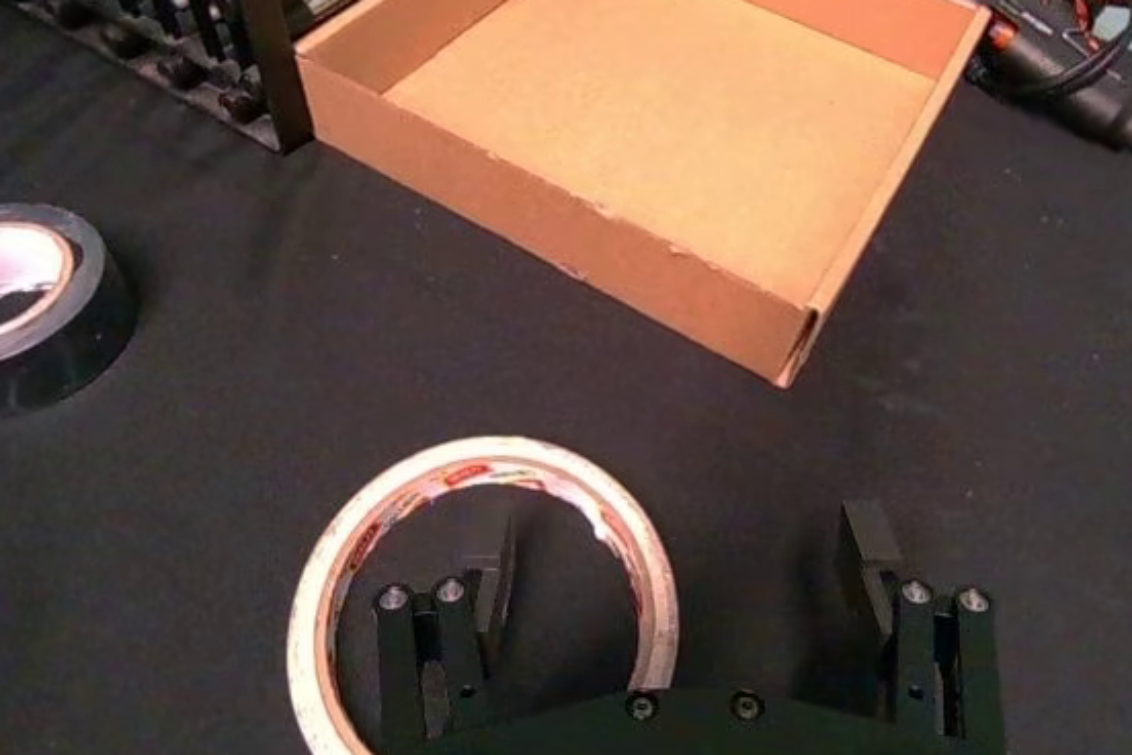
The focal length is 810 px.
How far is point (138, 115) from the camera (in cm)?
30.0
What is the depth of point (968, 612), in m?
0.151
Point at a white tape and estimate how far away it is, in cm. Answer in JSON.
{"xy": [489, 462], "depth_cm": 22.2}
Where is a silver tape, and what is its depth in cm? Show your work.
Location: (81, 351)
Endpoints: (61, 208), (61, 399)
Size in pixels = 399 - 208 = 191 px
Actual size: about 5.6 cm
Distance from the camera = focal length * actual size / size in pixels = 810 * 5.6 / 191 = 23.7 cm
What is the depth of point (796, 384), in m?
0.254
